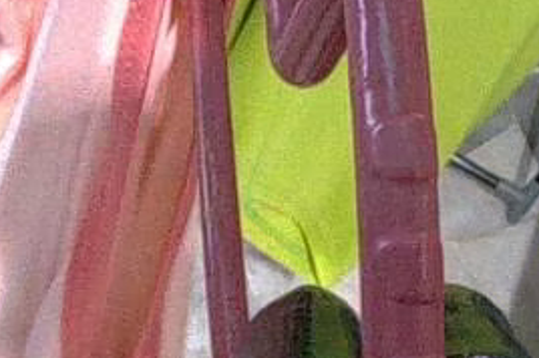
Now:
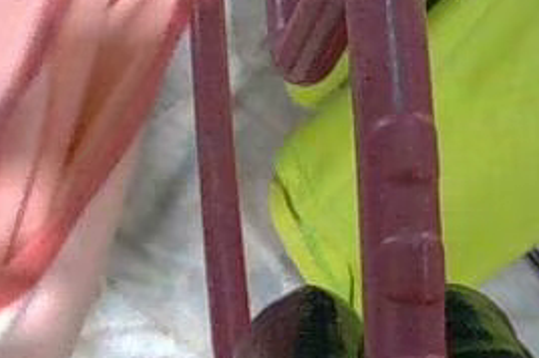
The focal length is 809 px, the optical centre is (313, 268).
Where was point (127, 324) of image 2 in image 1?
out of view
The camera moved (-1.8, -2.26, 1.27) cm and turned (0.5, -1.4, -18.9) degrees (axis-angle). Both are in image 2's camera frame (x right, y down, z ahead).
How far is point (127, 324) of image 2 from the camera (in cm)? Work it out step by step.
In image 1: out of view, so can't triangulate
Estimated depth ≈ 81.3 cm
